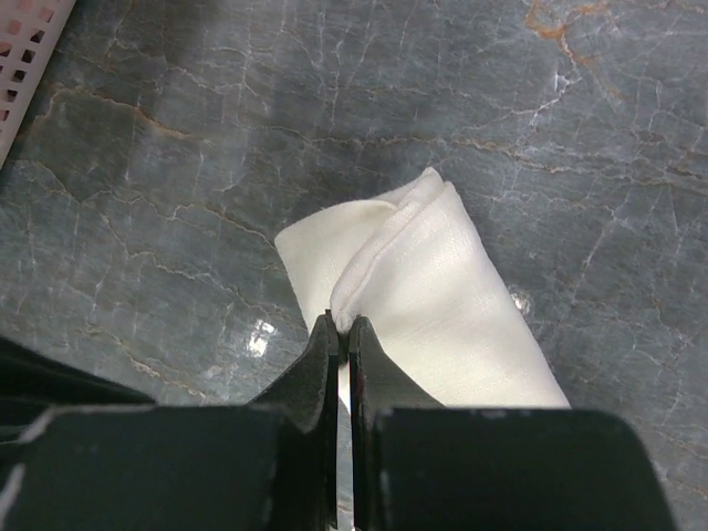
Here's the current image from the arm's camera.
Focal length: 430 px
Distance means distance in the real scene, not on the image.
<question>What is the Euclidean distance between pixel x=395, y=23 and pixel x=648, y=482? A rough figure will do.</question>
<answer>20 cm.</answer>
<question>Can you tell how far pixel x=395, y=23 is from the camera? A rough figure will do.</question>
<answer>19 cm.</answer>
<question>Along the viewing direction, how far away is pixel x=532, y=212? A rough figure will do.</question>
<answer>18 cm.</answer>
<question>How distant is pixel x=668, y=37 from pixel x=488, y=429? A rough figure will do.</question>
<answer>20 cm.</answer>
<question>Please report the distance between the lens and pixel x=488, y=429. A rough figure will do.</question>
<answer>3 cm.</answer>
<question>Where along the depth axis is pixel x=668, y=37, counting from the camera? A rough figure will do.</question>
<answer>17 cm.</answer>
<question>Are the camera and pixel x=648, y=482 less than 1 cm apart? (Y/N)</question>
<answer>N.</answer>
